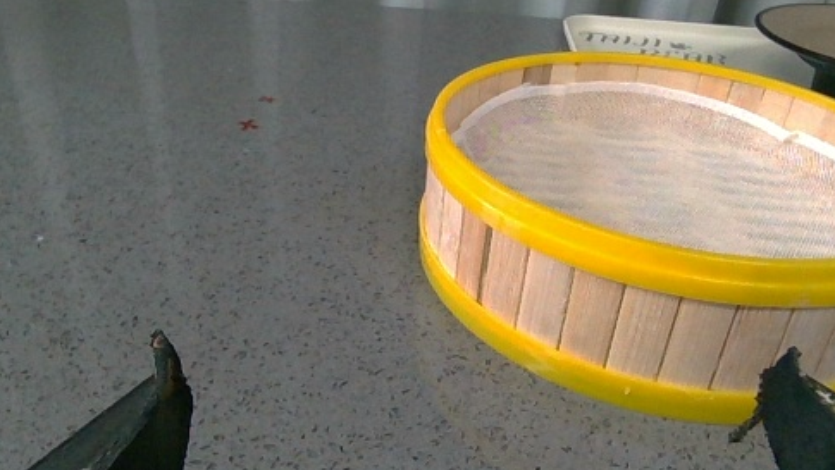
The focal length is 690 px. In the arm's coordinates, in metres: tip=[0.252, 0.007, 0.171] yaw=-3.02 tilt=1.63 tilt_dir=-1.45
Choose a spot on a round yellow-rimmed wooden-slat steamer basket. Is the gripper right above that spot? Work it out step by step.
Round yellow-rimmed wooden-slat steamer basket: pixel (634, 321)
Where the gripper would land: below the picture
Offset right in the picture ≈ 0.068 m
Offset up in the picture ≈ 0.112 m
Picture right, in the arm's axes = (cos(yaw), sin(yaw)) = (cos(-3.02), sin(-3.02)) = (-0.993, -0.121)
Picture up, in the arm's axes = (-sin(yaw), cos(yaw)) = (0.121, -0.993)
Move = offset right · picture right + offset up · picture up = 0.068 · (-0.993, -0.121) + 0.112 · (0.121, -0.993) = (-0.054, -0.119) m
Target = tip + move = (0.252, 0.007) + (-0.054, -0.119) = (0.198, -0.112) m
Length of the move = √((-0.054)² + (-0.119)²) = 0.131 m
Lined up (within 0.02 m)? 0.131 ≥ 0.02, so no
